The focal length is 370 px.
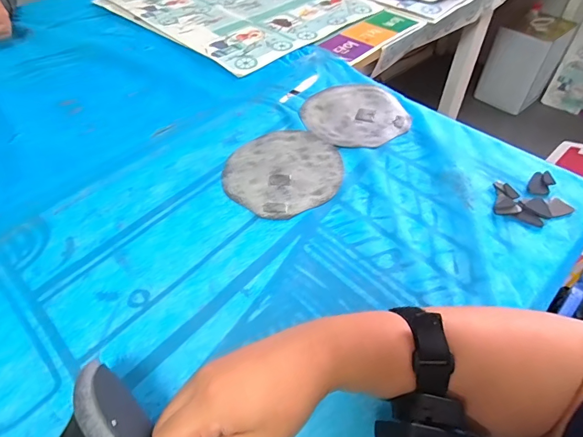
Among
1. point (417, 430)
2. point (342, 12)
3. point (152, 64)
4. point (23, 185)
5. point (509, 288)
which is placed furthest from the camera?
point (342, 12)

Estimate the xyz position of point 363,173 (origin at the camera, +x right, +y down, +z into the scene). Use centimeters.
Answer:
(9.2, -5.7, 47.6)

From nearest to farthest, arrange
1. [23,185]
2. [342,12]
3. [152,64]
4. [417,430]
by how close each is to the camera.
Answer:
[417,430] → [23,185] → [152,64] → [342,12]

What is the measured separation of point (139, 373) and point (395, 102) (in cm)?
49.2

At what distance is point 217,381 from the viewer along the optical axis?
221mm

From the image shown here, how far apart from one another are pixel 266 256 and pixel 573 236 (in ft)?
1.075

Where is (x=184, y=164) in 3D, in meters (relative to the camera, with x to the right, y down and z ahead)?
(-0.147, -0.074, 0.514)

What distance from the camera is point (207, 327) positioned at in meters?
0.354

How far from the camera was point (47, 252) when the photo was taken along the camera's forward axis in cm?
42.9

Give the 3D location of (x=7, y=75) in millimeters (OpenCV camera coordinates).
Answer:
(-528, -267, 696)

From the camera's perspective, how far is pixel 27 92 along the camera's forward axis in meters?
0.651

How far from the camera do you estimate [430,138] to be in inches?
20.19

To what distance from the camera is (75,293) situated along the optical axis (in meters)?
0.390

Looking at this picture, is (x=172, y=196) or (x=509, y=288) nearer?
(x=509, y=288)

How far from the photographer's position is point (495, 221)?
1.367 ft

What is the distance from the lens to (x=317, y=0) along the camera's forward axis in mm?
873

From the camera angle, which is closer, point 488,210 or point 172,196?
point 488,210

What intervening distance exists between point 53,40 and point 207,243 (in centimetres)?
71.1

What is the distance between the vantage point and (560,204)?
0.424 metres

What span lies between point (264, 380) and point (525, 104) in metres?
2.296

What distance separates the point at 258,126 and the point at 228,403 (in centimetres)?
41.9

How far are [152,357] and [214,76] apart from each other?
485mm
